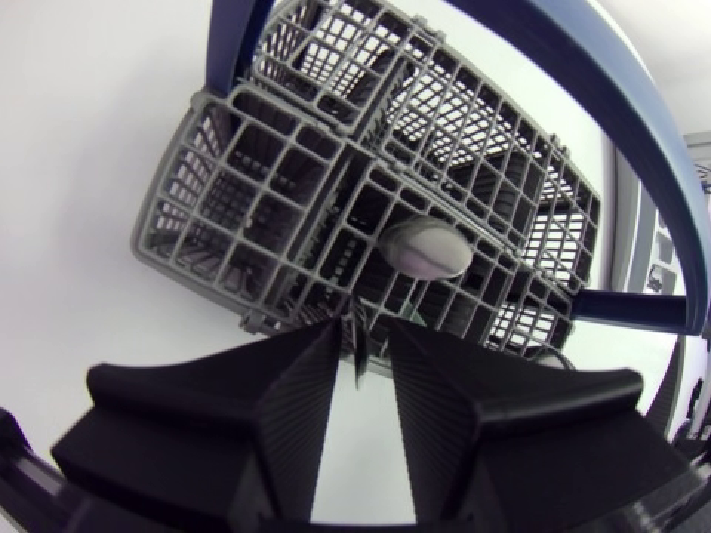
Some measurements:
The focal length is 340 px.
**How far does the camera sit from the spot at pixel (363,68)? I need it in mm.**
I'd say 117 millimetres.

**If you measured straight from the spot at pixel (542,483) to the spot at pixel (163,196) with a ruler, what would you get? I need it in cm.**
About 12.1 centimetres, straight-line.

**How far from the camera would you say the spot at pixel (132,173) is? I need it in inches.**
About 7.6 inches from the camera.

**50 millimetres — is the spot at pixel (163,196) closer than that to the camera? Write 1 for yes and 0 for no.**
0

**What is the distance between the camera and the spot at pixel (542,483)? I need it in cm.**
3.1 centimetres or so.

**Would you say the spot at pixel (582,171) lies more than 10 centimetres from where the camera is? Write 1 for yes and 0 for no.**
1

